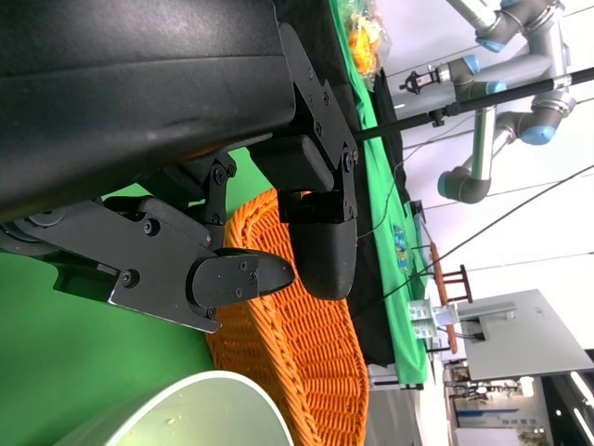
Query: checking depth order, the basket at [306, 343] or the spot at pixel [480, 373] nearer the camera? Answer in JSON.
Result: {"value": "basket at [306, 343]"}
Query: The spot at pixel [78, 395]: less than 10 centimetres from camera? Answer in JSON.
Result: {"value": false}
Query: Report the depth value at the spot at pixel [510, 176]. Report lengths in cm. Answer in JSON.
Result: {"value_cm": 178.4}
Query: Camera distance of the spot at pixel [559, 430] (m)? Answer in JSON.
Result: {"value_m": 4.902}
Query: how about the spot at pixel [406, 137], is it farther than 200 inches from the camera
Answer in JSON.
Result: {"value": false}
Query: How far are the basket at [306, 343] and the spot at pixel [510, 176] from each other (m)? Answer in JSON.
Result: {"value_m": 1.718}
